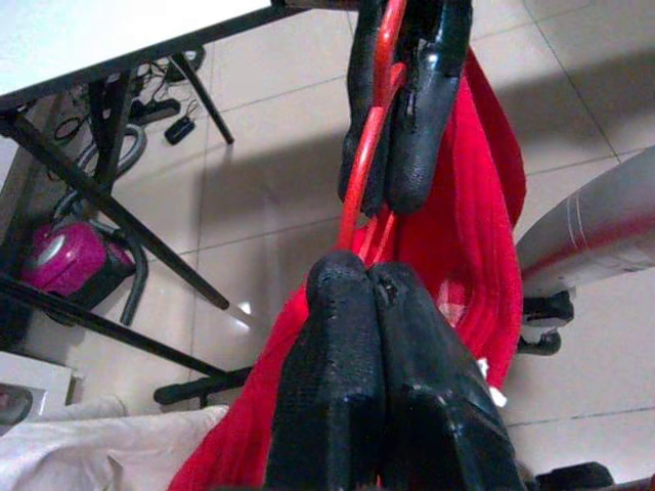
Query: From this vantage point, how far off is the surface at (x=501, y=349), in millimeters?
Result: 146 mm.
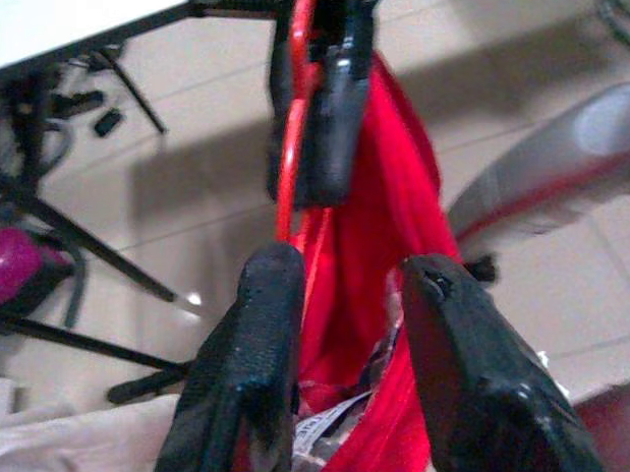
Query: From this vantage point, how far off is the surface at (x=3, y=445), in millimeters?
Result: 306 mm.
